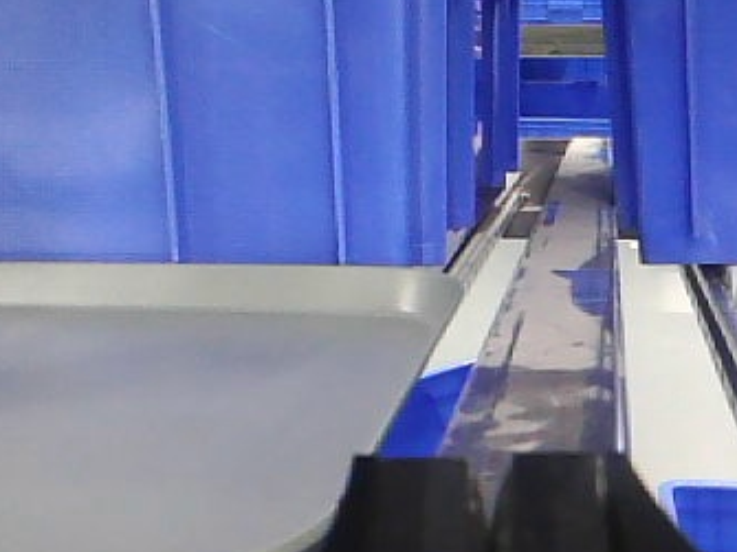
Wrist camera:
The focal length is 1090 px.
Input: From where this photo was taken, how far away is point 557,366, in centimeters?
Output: Roughly 32.5 cm from the viewpoint.
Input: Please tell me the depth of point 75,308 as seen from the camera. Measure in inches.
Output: 17.5 in, roughly.
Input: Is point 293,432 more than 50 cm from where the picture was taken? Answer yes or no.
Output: no
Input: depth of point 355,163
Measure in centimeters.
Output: About 42.9 cm.
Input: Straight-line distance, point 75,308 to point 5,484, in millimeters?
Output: The distance is about 171 mm.
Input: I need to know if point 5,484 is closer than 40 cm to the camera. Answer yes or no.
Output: yes
